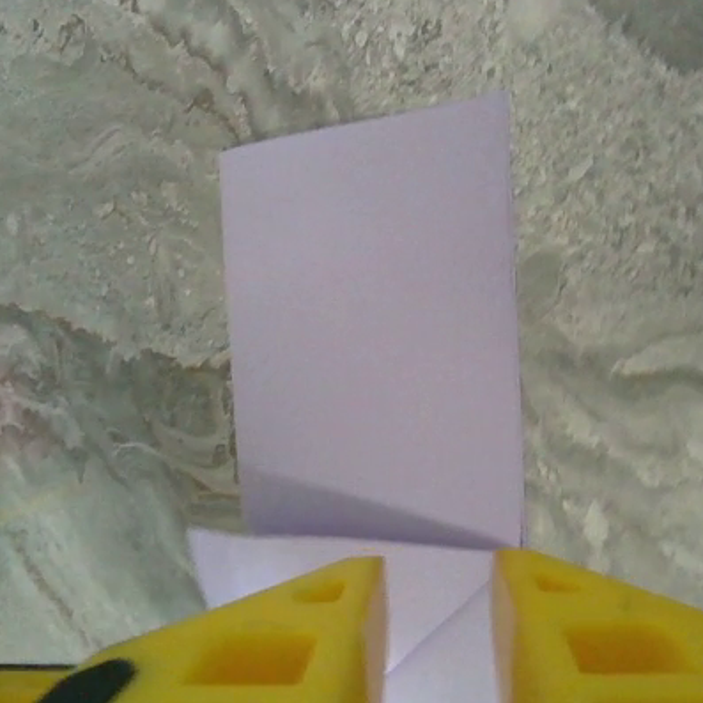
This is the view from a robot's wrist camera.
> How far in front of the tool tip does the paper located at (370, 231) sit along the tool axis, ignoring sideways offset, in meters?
0.096 m
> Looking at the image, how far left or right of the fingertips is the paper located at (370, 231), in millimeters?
left by 16 mm
